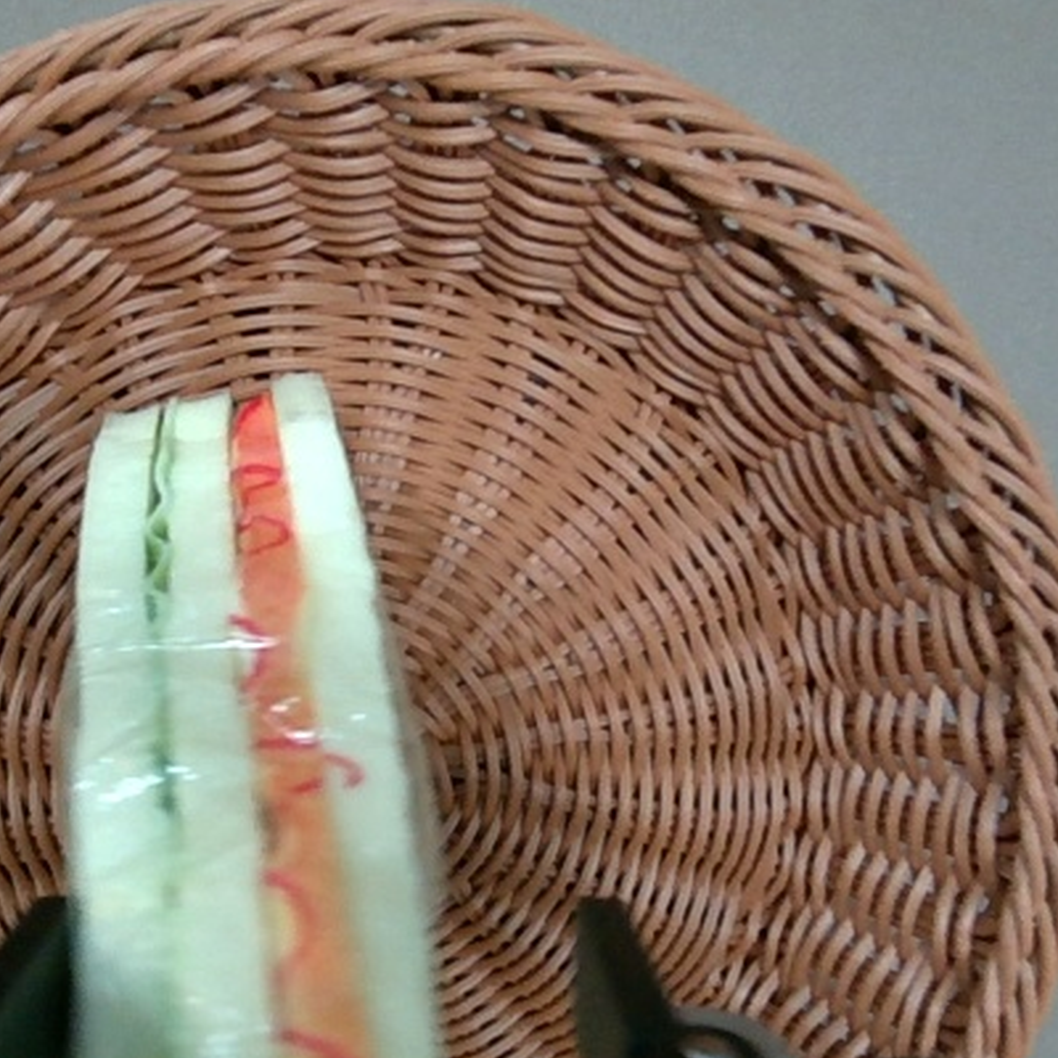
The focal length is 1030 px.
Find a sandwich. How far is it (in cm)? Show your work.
Position in the image: (255, 829)
Edges: (67, 811), (424, 796)
Apparent size = √((424 - 67)² + (811 - 796)²) = 357 px
Actual size ≈ 5.4 cm
Distance = focal length × actual size / apparent size = 1030 × 5.4 / 357 = 15.6 cm
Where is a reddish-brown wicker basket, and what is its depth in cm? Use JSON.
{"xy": [752, 538], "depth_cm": 23.0}
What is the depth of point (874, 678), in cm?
22.0
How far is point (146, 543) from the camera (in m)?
0.175
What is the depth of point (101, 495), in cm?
18.4
